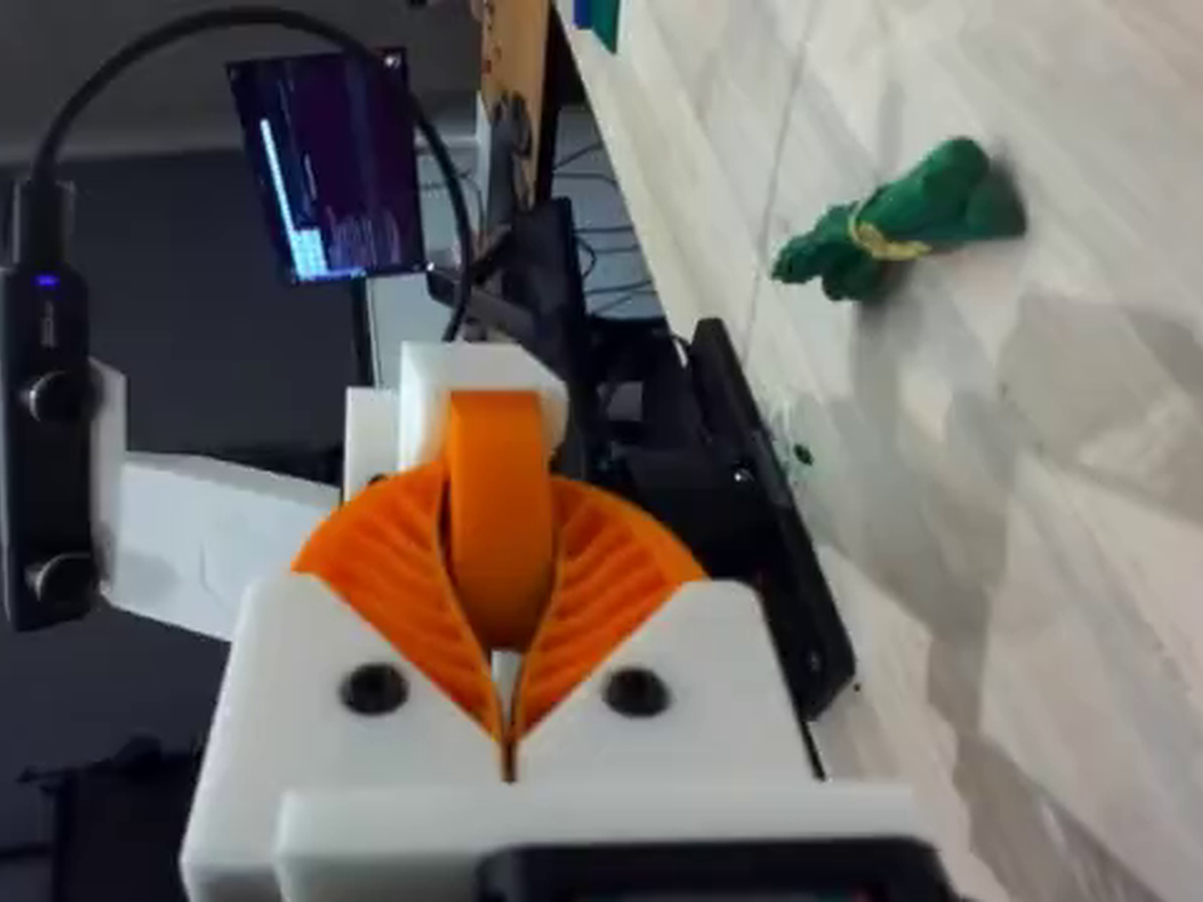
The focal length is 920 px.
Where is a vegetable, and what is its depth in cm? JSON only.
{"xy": [900, 224], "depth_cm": 26.1}
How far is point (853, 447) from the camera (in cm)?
35.8
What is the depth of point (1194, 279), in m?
0.199
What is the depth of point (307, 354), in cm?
256.0
